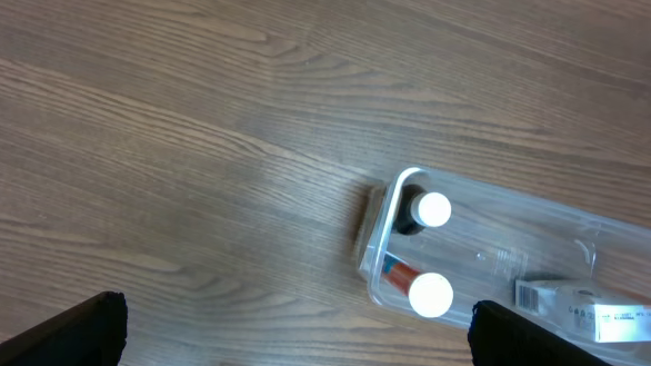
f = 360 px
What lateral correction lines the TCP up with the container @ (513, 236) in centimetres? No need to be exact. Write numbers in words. Twenty-six centimetres right
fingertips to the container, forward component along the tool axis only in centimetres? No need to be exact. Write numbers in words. Thirty centimetres
